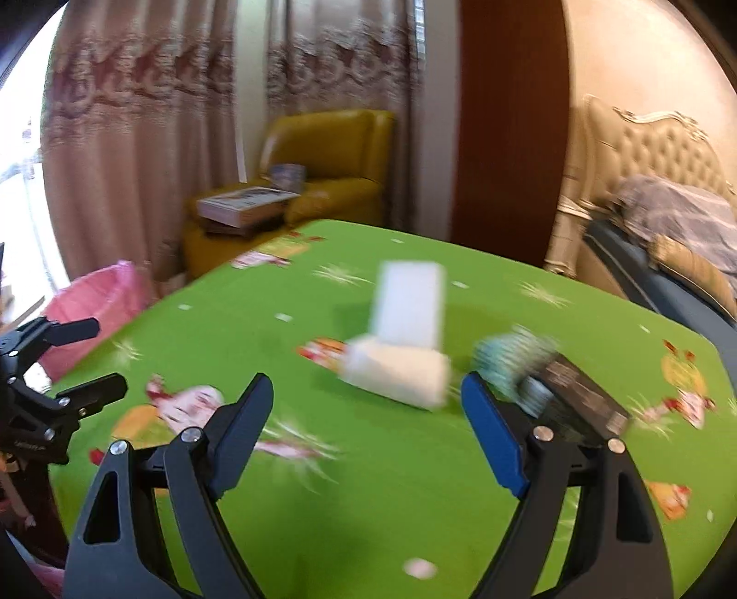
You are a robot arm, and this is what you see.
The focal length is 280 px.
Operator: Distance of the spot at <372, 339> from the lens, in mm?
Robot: 210 millimetres from the camera.
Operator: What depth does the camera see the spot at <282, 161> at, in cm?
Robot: It's roughly 148.2 centimetres from the lens.
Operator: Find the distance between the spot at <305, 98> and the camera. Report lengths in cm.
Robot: Roughly 154.1 centimetres.
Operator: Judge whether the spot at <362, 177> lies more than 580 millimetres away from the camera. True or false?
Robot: true
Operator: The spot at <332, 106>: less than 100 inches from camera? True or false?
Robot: true
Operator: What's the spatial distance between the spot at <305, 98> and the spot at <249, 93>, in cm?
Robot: roughly 39.2 centimetres
